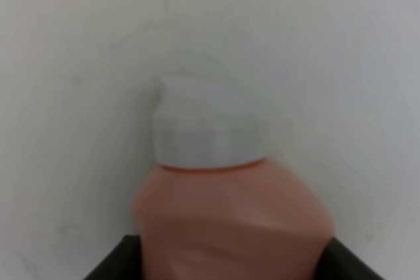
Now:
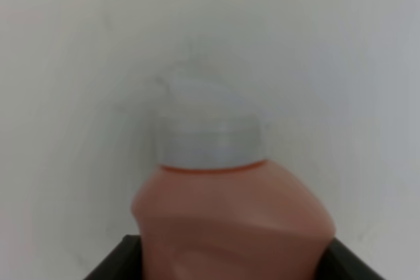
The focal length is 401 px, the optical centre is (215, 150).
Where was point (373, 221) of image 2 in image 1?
[382, 215]
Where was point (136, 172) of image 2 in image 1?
[99, 157]
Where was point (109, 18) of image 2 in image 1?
out of view
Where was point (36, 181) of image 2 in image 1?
out of view
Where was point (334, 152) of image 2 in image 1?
[337, 134]
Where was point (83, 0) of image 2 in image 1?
out of view
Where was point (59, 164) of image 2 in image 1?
[6, 147]
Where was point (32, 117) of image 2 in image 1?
out of view
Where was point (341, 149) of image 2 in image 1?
[346, 130]
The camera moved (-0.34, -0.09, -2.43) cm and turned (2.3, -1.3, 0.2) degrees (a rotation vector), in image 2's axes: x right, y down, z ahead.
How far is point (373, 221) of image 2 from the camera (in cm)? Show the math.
In image 1: (382, 215)
Lens distortion: small
Without the rotation = (382, 215) rotated by (-2.3, 1.3, -0.2) degrees = (394, 232)
Parallax in x = 394 − 373 = 21 px
Pixels from centre = 394 − 215 = 179 px
Depth = (focal length × move right − pixels from centre × move ahead) / parallax = (401 × (-0.34) − 179 × (-2.43)) / 21 = (-136.34 − (-434.97)) / 21 = 298.63 / 21 = 14.2 cm
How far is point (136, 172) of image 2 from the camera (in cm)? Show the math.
In image 1: (99, 157)
Lens distortion: small
Without the rotation = (99, 157) rotated by (-2.3, 1.3, -0.2) degrees = (109, 173)
Parallax in x = 109 − 136 = -27 px
Pixels from centre = 109 − 215 = -106 px
Depth = (focal length × move right − pixels from centre × move ahead) / parallax = (401 × (-0.34) − (-106) × (-2.43)) / (-27) = (-136.34 − 257.58) / (-27) = -393.92 / (-27) = 14.6 cm
